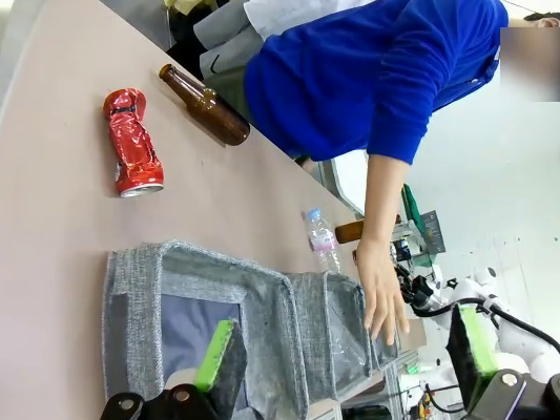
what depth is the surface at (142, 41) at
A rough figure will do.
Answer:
0.52 m.
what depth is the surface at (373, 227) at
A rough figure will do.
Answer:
0.62 m.
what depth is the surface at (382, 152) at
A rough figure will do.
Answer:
0.61 m.
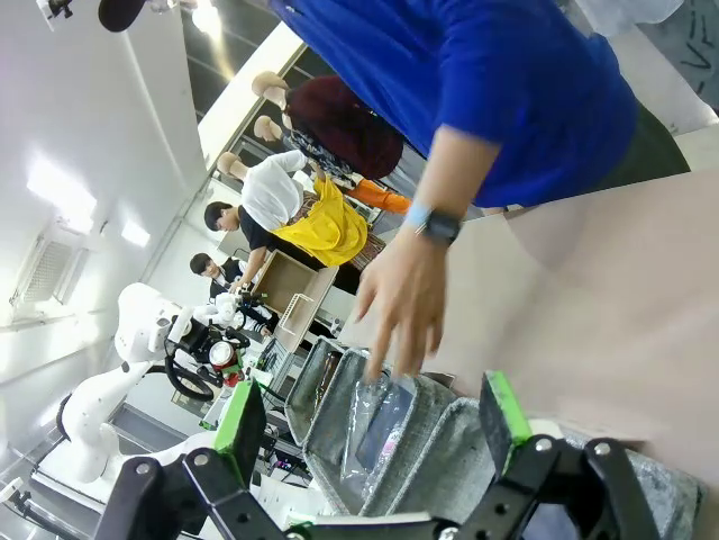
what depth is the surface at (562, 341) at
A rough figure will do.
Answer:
0.43 m.
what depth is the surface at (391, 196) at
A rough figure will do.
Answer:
3.05 m.
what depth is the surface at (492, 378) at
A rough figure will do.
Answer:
0.14 m.
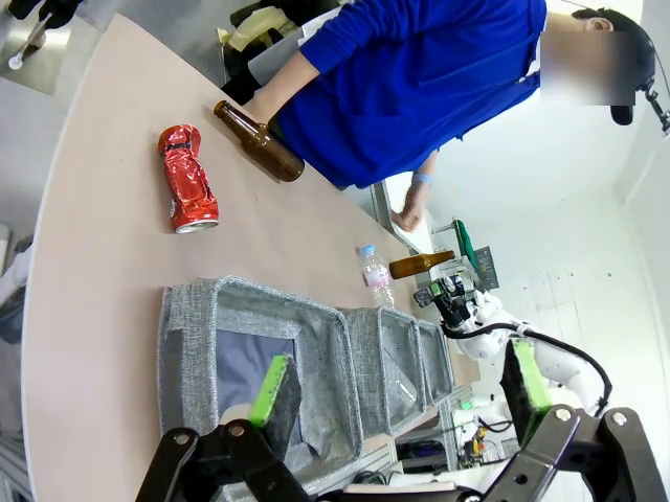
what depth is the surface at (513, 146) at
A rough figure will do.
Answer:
2.50 m.
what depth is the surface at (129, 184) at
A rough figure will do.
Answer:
0.36 m.
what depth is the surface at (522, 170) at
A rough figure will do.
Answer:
2.81 m.
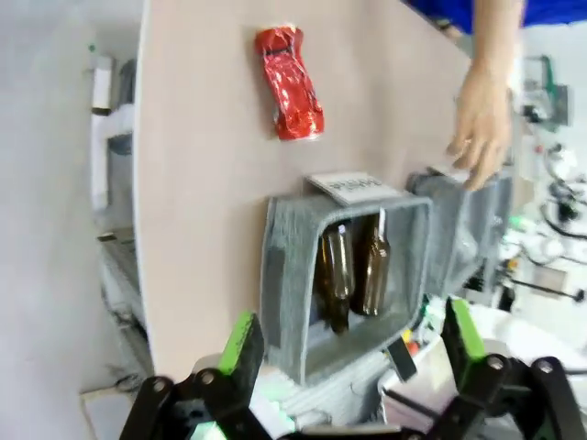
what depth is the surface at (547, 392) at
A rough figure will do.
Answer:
0.07 m.
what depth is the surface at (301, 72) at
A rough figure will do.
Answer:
0.32 m.
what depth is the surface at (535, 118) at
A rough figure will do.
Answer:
1.74 m.
